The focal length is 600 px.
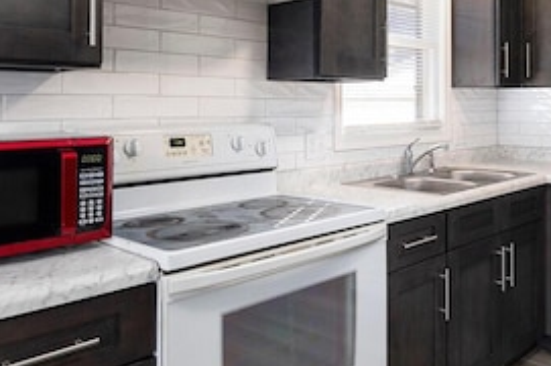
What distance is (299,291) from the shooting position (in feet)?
6.33

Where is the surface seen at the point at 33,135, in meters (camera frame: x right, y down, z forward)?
(-0.73, -0.16, 2.07)

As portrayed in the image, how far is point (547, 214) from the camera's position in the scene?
3037 mm

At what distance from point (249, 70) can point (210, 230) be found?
0.93m

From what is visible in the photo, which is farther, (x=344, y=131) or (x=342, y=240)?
(x=344, y=131)

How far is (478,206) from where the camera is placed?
2.65 m

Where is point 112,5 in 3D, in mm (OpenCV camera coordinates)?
(-553, -635, 2220)

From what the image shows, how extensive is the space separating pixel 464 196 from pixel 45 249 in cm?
161

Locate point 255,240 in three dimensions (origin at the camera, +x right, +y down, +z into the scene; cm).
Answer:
(-4, 16, 180)

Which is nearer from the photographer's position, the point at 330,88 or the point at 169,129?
the point at 169,129

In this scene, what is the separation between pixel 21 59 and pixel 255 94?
1.08 meters

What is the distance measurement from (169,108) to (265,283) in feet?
2.90

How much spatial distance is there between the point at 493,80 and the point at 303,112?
4.05 feet

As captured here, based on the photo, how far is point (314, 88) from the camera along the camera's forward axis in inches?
112

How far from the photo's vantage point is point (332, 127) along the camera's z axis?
9.71 ft

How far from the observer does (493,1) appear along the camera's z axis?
3232 millimetres

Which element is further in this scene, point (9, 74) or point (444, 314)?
point (444, 314)

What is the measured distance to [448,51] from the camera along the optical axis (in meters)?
3.55

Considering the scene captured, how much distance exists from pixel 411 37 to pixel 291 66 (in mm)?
1181

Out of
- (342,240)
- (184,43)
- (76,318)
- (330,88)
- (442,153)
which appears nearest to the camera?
(76,318)

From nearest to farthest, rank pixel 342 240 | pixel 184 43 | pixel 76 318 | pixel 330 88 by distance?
pixel 76 318
pixel 342 240
pixel 184 43
pixel 330 88

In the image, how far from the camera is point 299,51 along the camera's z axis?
2.51 meters

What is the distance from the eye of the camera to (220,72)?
2.53m
